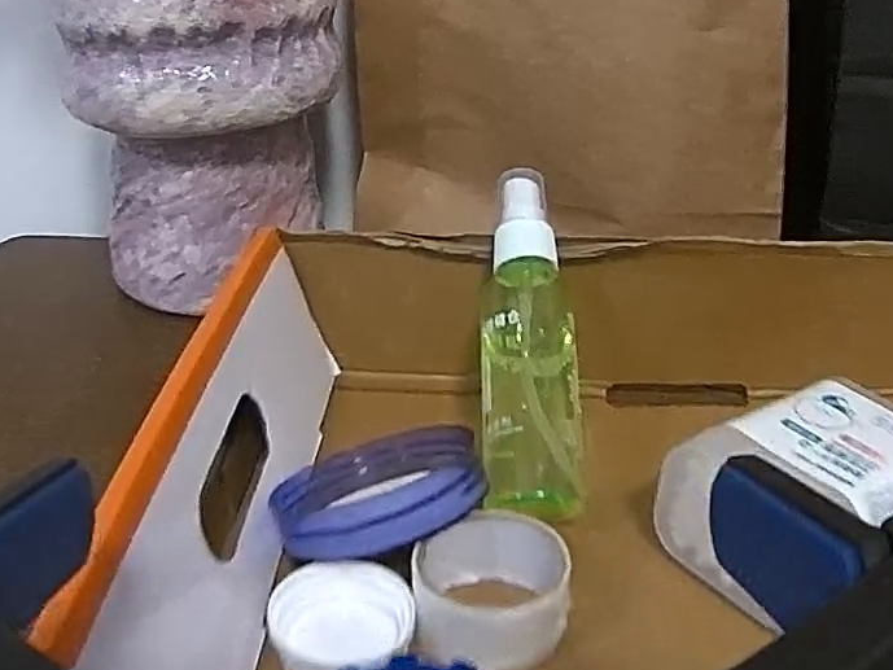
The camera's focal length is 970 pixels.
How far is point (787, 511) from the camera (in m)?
0.113
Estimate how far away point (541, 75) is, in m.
0.433
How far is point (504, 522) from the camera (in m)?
0.275
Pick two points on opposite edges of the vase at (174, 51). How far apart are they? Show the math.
Actual span ≈ 12.4 cm
Opposite edges: (65, 59), (338, 41)
Span in the image = √((338 − 65)² + (59 − 41)²) = 274 px
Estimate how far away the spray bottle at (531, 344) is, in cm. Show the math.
Actual span ≈ 3.2 cm
Opposite edges: (479, 346), (575, 343)
Span in the image = √((575 − 479)² + (346 − 343)²) = 96 px
Depth = focal length × actual span / span in the image = 970 × 3.2 / 96 = 32.3 cm
